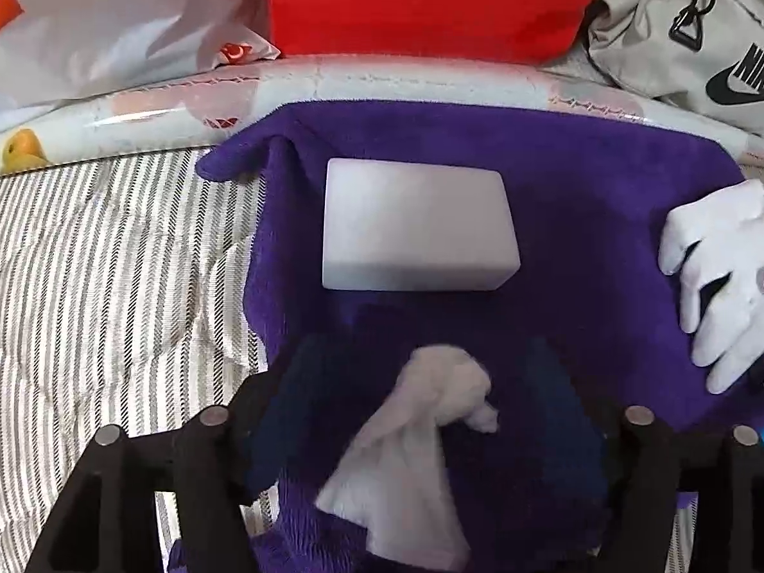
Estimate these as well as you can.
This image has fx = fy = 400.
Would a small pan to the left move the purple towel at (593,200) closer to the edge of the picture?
yes
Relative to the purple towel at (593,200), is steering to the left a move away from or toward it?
away from
